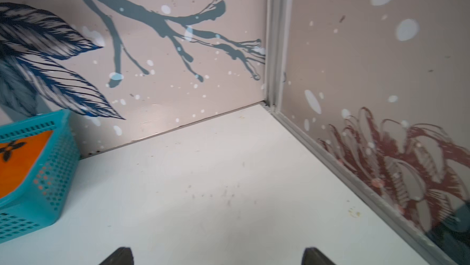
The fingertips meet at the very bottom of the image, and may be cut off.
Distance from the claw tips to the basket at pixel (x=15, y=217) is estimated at 375 millimeters.
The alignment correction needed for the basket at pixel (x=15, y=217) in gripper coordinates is 321 millimeters to the left and 124 millimeters down.
